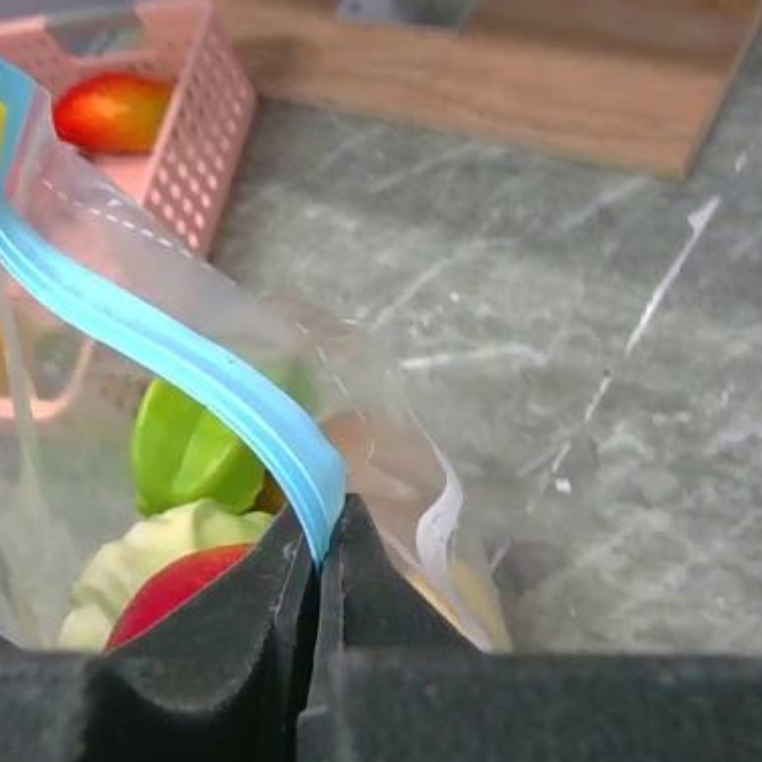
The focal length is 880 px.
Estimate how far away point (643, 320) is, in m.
0.447
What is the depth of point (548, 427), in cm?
44.2
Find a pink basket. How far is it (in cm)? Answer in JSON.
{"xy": [176, 180], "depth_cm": 53.3}
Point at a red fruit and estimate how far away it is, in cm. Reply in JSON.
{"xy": [110, 110], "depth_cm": 60.7}
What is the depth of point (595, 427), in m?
0.433
